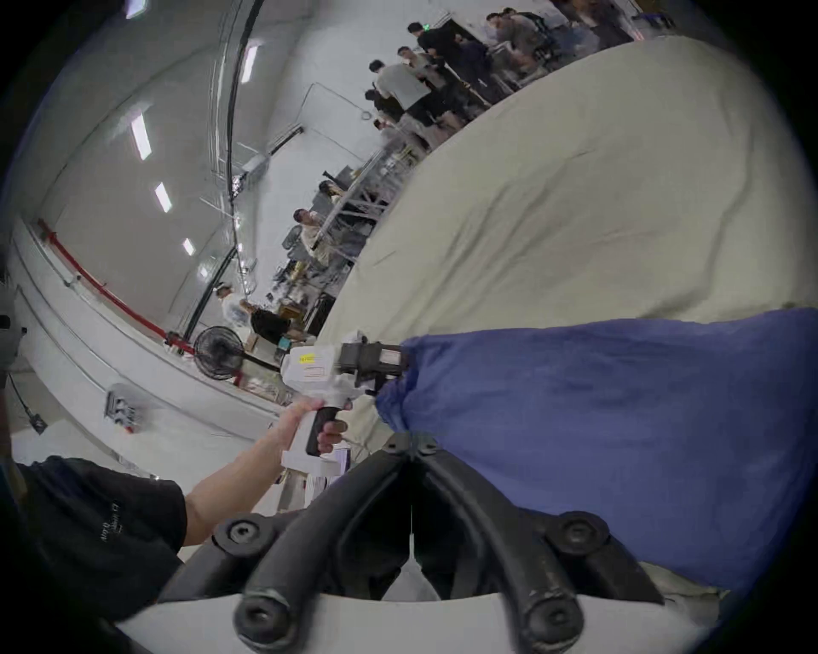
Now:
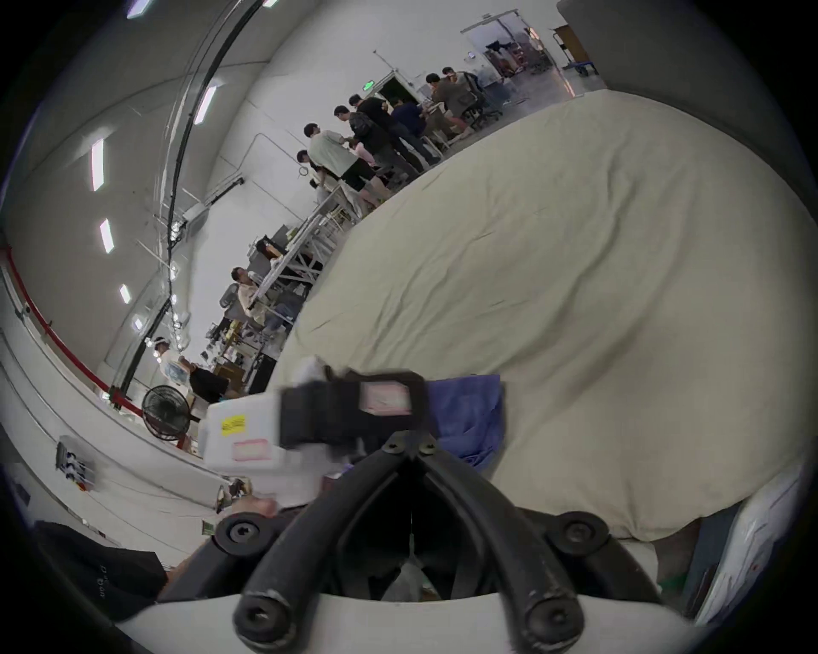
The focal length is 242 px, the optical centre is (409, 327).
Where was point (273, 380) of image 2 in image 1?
[329, 319]
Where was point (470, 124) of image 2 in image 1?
[541, 64]
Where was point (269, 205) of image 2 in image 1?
[332, 150]
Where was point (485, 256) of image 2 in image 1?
[593, 175]
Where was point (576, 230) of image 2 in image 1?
[703, 160]
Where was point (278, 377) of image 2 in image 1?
[334, 316]
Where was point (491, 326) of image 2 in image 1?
[613, 260]
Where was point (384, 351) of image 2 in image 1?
[458, 286]
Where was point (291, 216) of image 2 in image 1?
[356, 160]
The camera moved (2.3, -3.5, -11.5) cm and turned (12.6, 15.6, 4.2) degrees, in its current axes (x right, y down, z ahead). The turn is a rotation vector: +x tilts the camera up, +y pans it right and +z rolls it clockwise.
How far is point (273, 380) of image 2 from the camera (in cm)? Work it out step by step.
In image 1: (329, 319)
Lens distortion: too large to triangulate
Estimated depth ≈ 102.6 cm
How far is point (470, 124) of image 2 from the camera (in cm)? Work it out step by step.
In image 1: (541, 64)
Lens distortion: too large to triangulate
Estimated depth ≈ 304.4 cm
